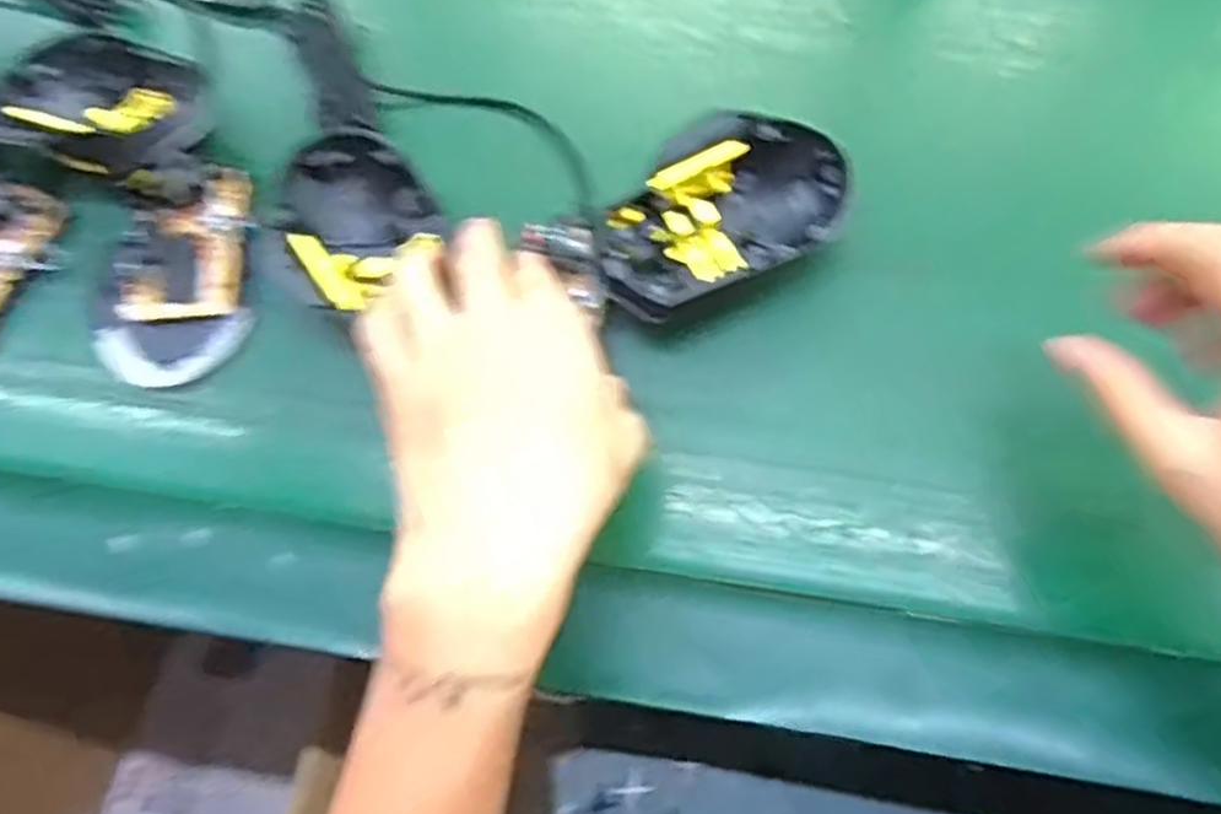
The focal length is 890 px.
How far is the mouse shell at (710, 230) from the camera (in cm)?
40.5
